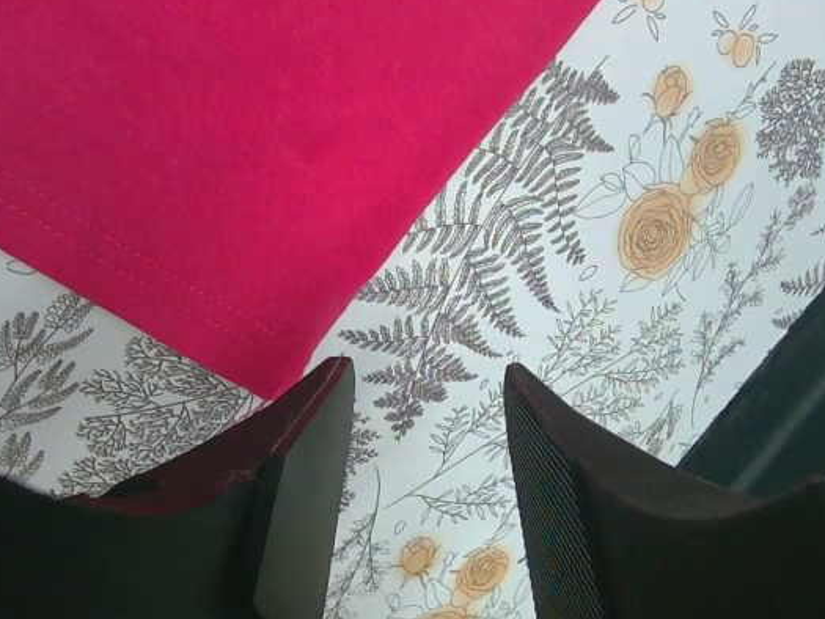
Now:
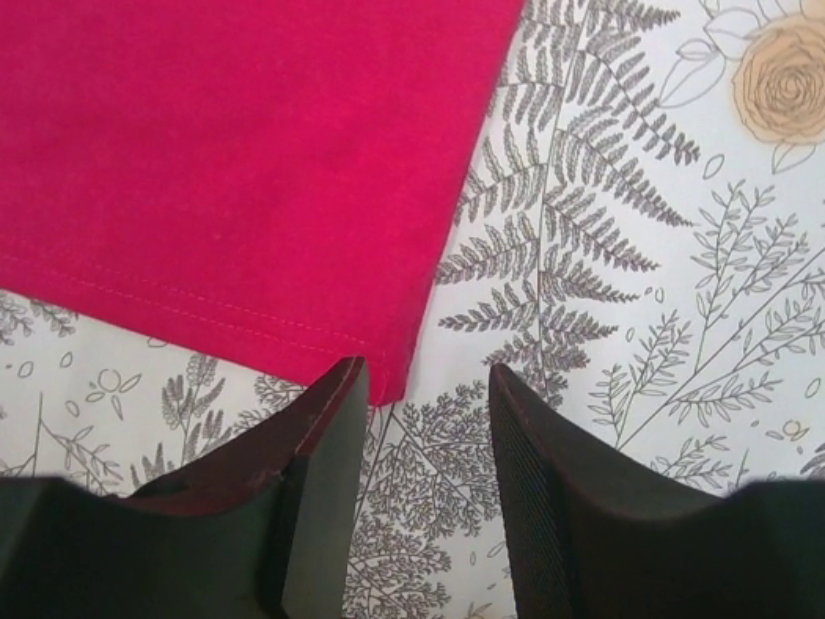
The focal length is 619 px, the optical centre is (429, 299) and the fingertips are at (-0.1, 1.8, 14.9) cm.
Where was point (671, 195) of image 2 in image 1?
[554, 284]
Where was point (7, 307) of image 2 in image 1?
out of view
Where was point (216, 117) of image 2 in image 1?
[204, 52]
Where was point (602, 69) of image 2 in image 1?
[549, 167]
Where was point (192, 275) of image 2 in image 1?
[106, 210]
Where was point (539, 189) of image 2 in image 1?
[467, 245]
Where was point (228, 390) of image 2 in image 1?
[92, 343]
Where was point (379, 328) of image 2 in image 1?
[292, 324]
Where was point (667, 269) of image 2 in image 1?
[528, 340]
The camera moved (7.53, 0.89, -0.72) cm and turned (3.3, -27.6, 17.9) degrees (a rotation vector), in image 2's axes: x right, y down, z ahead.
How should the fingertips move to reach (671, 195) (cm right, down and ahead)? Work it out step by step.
Same point in image 1: (554, 284)
Lens distortion: small
Corrected for the turn = (554, 284) rotated by (-3.3, 27.6, -17.9) degrees = (915, 218)
Parallax in x = 915 - 671 = 244 px
Pixels from centre = 915 - 429 = 486 px
Depth = (focal length * move right - pixels from centre * move ahead) / parallax = (619 * 7.53 - 486 * (-0.72)) / 244 = (4661.07 - (-349.92)) / 244 = 5010.99 / 244 = 20.5 cm
Right of the camera = (x - centre x) * depth / focal length = (671 - 429) * 20.5 / 619 = 8.0 cm
Down from the camera = (y - centre y) * depth / focal length = (195 - 299) * 20.5 / 619 = -3.4 cm
Offset = (right, down, depth) - fingertips = (8.0, -3.4, 20.5) - (-0.1, 1.8, 14.9) = (8.1, -5.2, 5.6) cm
Is that point where the fingertips would close? no
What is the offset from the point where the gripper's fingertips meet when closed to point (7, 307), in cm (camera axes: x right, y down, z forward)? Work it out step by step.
Same point in image 1: out of view, so can't triangulate
Depth: about 21.0 cm
Right of the camera: about -14.5 cm
Down from the camera: about 0.3 cm
Offset = (right, down, depth) - fingertips = (-14.5, 0.3, 21.0) - (-0.1, 1.8, 14.9) = (-14.4, -1.5, 6.1) cm
Is that point where the fingertips would close? no
